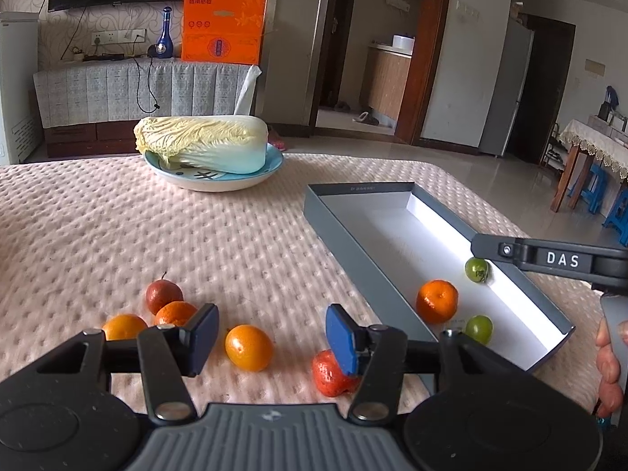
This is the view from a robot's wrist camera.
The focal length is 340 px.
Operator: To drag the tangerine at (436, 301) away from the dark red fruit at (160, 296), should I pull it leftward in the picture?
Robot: no
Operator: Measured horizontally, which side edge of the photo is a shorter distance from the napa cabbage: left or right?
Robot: left
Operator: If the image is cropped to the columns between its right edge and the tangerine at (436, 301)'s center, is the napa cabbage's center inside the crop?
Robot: no
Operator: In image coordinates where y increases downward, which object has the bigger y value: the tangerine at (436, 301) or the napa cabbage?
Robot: the tangerine
